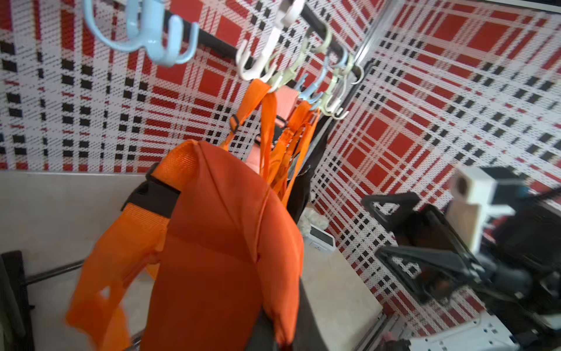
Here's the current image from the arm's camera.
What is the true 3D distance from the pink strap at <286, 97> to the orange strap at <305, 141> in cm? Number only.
12.6
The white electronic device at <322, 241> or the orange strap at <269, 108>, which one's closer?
orange strap
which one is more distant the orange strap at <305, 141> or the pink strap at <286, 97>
orange strap
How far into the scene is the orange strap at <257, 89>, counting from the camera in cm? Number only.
29.5
